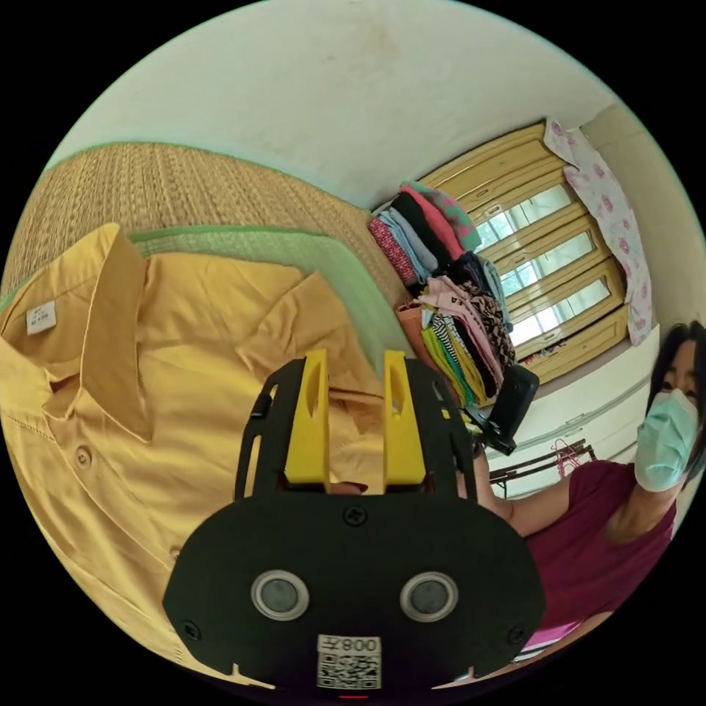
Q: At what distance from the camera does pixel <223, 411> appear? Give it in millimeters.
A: 156 mm
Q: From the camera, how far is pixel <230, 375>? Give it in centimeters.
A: 17.5 cm
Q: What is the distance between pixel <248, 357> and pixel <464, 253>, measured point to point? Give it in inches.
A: 38.0 in
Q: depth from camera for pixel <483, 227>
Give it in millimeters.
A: 1002 mm
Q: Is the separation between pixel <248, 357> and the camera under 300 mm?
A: yep
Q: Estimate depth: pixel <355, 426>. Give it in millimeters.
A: 272 mm
